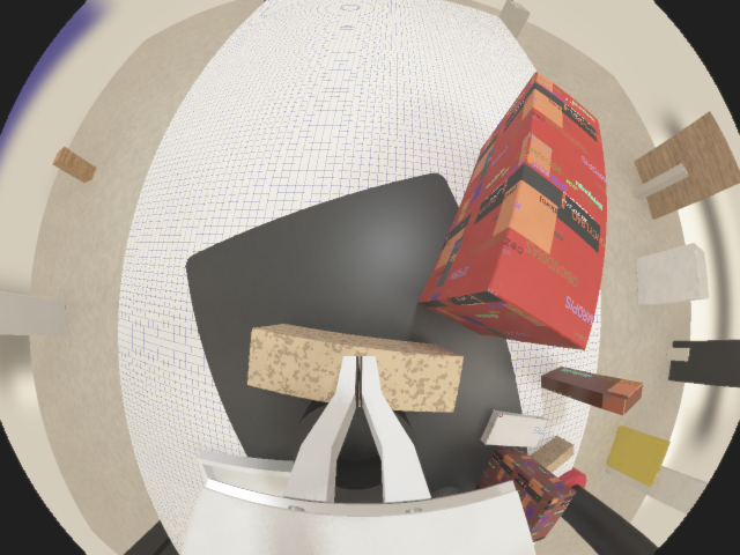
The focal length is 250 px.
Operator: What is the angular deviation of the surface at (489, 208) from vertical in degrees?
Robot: 0
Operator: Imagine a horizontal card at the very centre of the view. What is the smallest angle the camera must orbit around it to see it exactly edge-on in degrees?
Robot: 82
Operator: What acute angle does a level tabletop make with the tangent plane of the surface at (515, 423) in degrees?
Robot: 0
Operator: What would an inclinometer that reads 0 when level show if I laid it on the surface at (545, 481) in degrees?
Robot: 90
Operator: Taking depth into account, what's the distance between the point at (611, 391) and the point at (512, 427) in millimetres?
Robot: 110
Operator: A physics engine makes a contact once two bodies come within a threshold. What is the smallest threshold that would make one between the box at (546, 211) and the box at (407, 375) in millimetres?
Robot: 27
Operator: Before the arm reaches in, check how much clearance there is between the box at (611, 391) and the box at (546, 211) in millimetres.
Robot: 100
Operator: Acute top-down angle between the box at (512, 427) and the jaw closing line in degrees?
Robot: 20
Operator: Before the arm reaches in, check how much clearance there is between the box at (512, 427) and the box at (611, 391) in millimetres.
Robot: 34
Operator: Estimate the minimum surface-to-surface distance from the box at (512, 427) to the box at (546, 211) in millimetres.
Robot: 85
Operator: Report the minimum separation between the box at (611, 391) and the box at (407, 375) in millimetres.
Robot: 140
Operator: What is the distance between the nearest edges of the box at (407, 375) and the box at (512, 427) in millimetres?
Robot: 85
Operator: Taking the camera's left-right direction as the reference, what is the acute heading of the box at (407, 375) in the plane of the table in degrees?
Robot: 8
